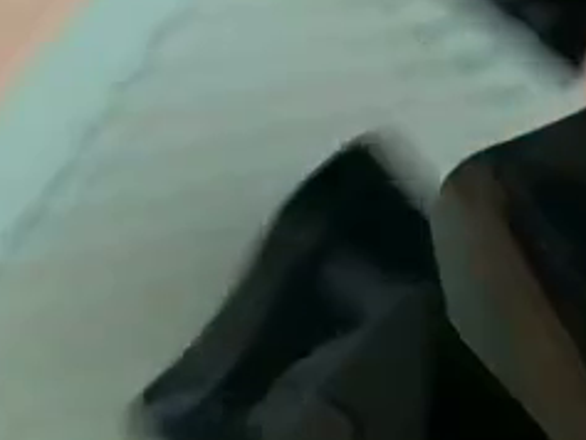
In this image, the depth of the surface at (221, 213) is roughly 8.5 inches.
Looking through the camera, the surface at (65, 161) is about 8.0 inches away.
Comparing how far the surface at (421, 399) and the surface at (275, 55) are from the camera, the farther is the surface at (275, 55).
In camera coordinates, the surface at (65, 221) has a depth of 8.0 inches.
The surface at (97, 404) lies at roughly 8.0 inches from the camera.
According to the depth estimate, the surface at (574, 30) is 15.6 inches from the camera.
